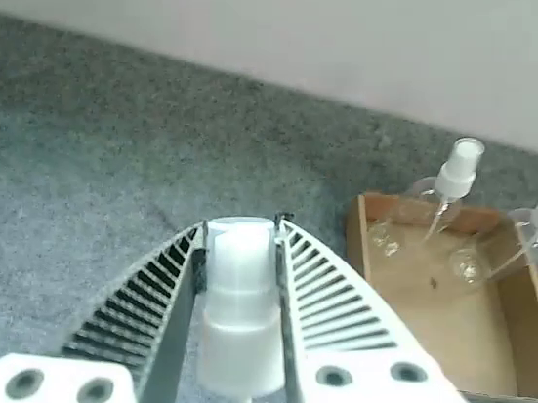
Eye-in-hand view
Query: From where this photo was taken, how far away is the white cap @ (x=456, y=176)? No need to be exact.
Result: 32 centimeters
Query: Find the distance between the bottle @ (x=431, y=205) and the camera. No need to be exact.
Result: 34 centimeters
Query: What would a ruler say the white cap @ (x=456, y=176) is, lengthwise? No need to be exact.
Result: 5 centimeters
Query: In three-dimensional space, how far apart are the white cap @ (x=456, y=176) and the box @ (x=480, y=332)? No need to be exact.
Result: 16 centimeters
